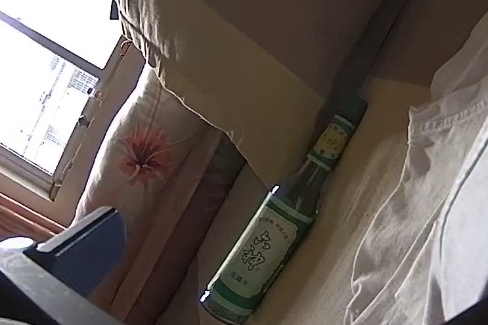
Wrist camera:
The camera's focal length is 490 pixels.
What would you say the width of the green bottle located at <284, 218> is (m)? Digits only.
0.047
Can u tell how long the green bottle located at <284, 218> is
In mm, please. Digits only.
242
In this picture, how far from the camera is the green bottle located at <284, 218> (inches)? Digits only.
16.6
